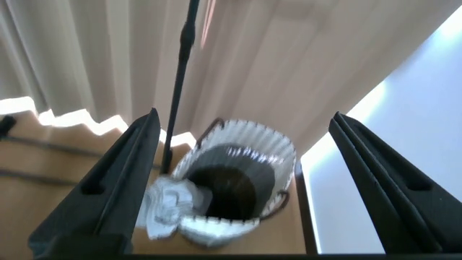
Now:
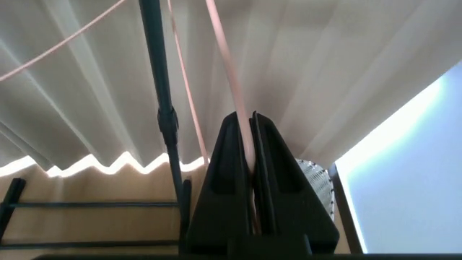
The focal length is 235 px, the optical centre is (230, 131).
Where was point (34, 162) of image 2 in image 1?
[30, 105]
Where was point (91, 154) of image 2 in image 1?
[85, 109]
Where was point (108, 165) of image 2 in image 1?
[99, 122]
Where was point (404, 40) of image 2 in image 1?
[361, 45]
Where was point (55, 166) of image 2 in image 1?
[50, 110]
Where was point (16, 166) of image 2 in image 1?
[14, 102]
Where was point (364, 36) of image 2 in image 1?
[332, 37]
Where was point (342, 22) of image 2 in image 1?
[315, 20]
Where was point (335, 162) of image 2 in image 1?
[300, 159]
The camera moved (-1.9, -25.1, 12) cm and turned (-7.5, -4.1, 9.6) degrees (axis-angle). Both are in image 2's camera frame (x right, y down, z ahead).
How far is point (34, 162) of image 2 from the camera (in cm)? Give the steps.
Match in image 1: (30, 105)
Lens distortion: too large to triangulate
Estimated depth ≈ 96.3 cm
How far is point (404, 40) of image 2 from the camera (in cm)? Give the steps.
Match in image 1: (361, 45)
Lens distortion: small
Without the rotation = (361, 45) rotated by (7.5, 4.1, -9.6) degrees = (373, -22)
Disparity in y = -22 - 40 = -62 px
Pixels from centre = -22 - 131 = -153 px
Depth = (focal length × move down - pixels from centre × move ahead) / disparity = (235 × (-25.1) - (-153) × 12) / (-62) = (-5898.5 - (-1836)) / (-62) = -4062.5 / (-62) = 65.5 cm
